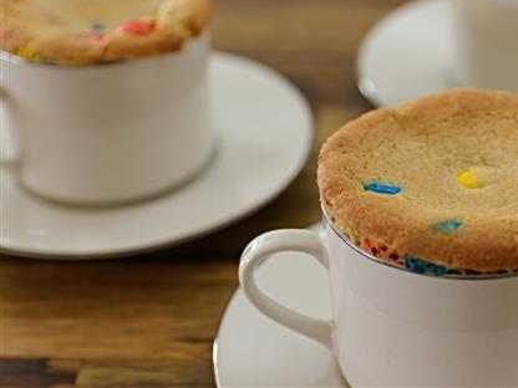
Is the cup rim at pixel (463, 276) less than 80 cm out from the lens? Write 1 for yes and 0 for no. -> 1
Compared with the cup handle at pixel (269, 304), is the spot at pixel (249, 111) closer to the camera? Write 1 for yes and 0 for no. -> 0
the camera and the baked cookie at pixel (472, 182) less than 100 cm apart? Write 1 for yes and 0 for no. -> 1
